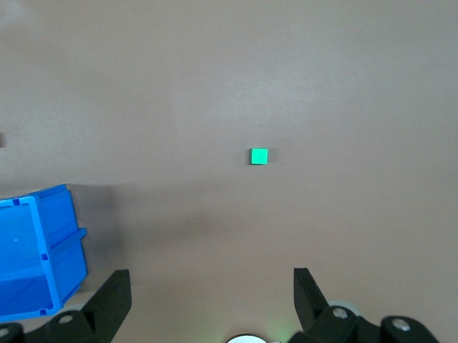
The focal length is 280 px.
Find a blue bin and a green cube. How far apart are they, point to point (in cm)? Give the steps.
Blue bin: pixel (32, 281), depth ≈ 66.9 cm
Green cube: pixel (260, 153), depth ≈ 62.6 cm
Offset across the image ≈ 63.1 cm
Depth offset = 66.9 − 62.6 = 4.3 cm
Total distance = √(offset across the image² + depth offset²) = √(63.1² + 4.3²) = 63.2 cm
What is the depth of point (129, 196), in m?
0.675
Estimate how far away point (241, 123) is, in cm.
65.0
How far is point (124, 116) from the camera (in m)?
0.647
